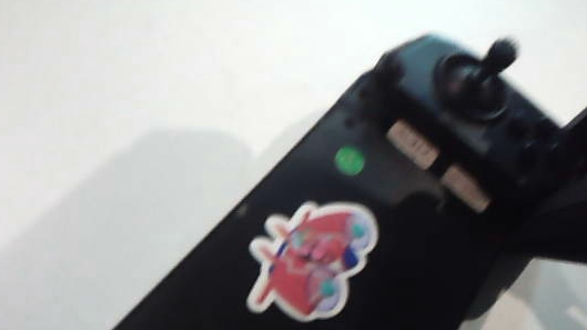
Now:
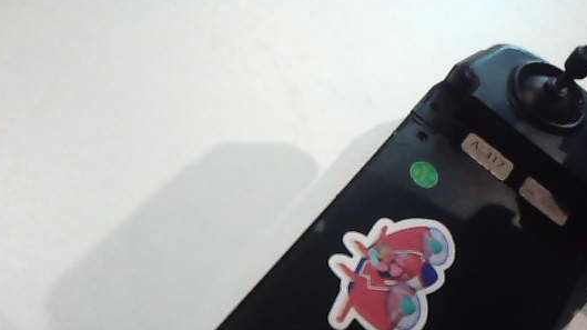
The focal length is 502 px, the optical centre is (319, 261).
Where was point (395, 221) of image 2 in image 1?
[319, 206]
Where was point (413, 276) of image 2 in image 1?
[334, 259]
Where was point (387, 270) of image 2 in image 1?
[309, 254]
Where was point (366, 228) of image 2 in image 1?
[290, 212]
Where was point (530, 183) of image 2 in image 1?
[452, 172]
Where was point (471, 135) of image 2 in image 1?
[396, 124]
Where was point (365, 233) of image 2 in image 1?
[288, 218]
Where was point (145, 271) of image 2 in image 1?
[68, 257]
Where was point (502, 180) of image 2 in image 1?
[424, 168]
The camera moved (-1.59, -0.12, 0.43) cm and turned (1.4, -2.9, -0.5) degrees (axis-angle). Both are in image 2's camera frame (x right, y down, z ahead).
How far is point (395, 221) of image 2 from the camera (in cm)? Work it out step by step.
Same point in image 1: (319, 206)
Lens distortion: small
With the camera's turn undone = (319, 206) rotated by (-1.4, 2.9, 0.5) degrees = (345, 218)
Disparity in x = 345 - 395 = -50 px
Pixels from centre = 345 - 319 = 26 px
Depth = (focal length * move right - pixels from centre * move ahead) / disparity = (502 * (-1.59) - 26 * 0.43) / (-50) = (-798.18 - 11.18) / (-50) = -809.36 / (-50) = 16.2 cm
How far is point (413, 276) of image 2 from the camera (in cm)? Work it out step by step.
Same point in image 1: (334, 259)
Lens distortion: small
With the camera's turn undone = (334, 259) rotated by (-1.4, 2.9, 0.5) degrees = (359, 272)
Disparity in x = 359 - 413 = -54 px
Pixels from centre = 359 - 319 = 40 px
Depth = (focal length * move right - pixels from centre * move ahead) / disparity = (502 * (-1.59) - 40 * 0.43) / (-54) = (-798.18 - 17.2) / (-54) = -815.38 / (-54) = 15.1 cm
